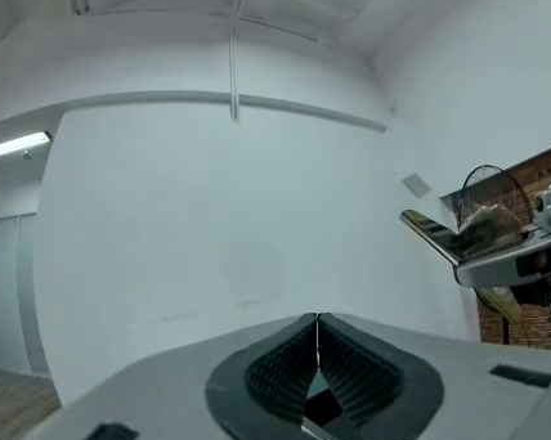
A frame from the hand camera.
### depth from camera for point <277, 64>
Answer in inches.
about 50.2 inches

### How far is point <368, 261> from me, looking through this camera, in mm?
about 1034 millimetres

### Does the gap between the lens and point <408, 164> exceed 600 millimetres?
yes

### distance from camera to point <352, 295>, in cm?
about 94.8 centimetres

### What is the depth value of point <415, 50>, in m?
about 1.206 metres

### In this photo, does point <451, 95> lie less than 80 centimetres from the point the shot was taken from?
no

